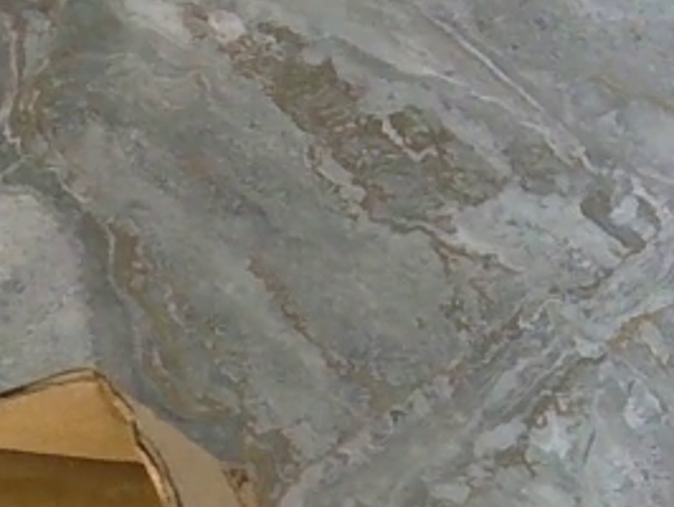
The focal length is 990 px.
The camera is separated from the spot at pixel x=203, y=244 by 14in.
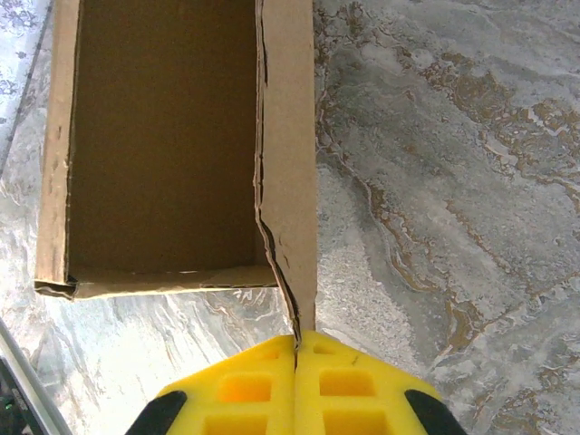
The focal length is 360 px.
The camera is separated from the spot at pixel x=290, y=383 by 3in.
